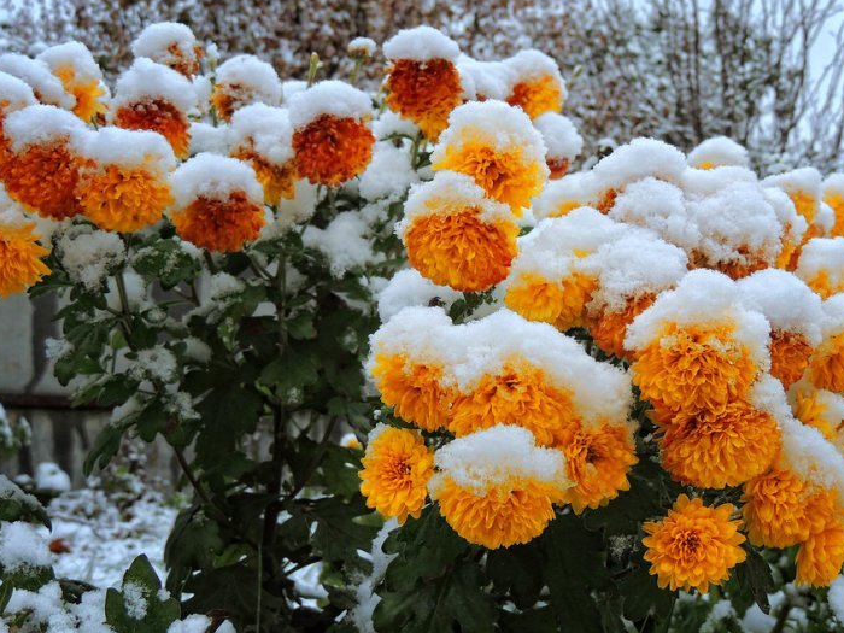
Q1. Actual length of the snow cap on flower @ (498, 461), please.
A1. around 6.0 centimeters

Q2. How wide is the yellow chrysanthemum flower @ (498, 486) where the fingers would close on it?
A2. around 6.5 centimeters

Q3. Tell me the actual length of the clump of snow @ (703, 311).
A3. around 6.1 centimeters

